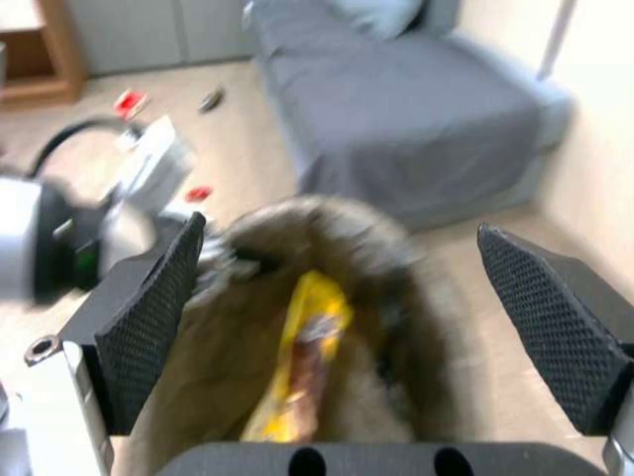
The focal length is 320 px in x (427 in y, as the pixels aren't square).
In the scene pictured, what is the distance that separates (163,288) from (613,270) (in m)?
1.145

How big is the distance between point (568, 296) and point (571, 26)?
1.095 meters

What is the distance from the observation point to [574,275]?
0.280 feet

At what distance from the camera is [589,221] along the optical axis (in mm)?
910

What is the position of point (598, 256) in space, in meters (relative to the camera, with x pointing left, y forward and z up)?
(-0.781, 0.900, -0.035)

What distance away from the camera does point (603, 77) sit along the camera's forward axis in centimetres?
81.9

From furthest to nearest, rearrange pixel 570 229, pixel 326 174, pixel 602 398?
pixel 570 229 > pixel 326 174 > pixel 602 398

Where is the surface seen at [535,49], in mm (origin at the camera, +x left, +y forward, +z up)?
(-654, 970, 429)

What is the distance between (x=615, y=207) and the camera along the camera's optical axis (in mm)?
845

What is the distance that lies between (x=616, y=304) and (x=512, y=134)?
960 millimetres

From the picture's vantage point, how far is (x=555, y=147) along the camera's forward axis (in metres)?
0.966

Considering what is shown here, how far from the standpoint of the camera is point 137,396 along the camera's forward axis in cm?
8.1

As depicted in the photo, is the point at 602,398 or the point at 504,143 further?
the point at 504,143

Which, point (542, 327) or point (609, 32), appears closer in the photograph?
point (542, 327)

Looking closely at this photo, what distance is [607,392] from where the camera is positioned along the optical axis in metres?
0.070

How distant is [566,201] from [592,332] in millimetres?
1118

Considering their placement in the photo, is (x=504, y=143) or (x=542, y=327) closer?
(x=542, y=327)

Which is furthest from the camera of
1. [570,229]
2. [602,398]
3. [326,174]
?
[570,229]

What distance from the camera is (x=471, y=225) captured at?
1.007 m

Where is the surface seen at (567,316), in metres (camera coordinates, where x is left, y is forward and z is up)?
(-0.062, 0.080, -0.014)

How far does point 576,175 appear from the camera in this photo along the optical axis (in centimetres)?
92.1

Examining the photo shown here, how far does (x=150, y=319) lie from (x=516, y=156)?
1064 millimetres
